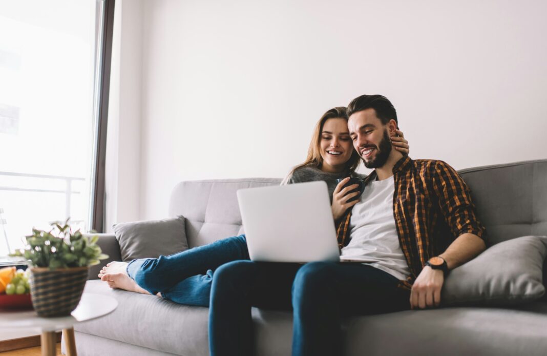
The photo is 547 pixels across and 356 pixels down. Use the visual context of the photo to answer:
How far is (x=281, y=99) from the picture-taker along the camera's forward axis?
2619mm

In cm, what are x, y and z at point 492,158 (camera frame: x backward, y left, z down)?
(-188, -94, -8)

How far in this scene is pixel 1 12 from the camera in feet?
10.9

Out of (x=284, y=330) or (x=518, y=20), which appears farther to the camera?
(x=518, y=20)

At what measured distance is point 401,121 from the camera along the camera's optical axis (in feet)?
7.07

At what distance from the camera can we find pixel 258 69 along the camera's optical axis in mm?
2746

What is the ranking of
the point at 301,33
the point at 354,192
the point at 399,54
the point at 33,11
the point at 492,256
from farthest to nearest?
1. the point at 33,11
2. the point at 301,33
3. the point at 399,54
4. the point at 354,192
5. the point at 492,256

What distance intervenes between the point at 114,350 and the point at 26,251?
34.8 inches

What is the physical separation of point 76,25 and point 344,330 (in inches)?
134

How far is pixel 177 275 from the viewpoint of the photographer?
158cm

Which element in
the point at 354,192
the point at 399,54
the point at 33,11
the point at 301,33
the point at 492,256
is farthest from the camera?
the point at 33,11

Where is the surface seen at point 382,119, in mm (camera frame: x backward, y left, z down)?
(-1652, -412, -220)

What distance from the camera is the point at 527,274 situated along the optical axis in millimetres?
1144

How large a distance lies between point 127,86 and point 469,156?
246 centimetres

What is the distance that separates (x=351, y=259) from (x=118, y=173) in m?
2.28

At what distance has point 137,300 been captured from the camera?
5.57 ft

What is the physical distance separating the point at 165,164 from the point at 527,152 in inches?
90.8

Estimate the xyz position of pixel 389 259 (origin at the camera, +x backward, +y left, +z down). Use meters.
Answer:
(-1.42, -0.38, 0.26)

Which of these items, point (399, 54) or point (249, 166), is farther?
point (249, 166)

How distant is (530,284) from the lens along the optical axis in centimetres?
112

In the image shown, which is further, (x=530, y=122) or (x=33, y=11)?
(x=33, y=11)

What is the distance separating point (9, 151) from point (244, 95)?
6.37ft

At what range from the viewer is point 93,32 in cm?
324
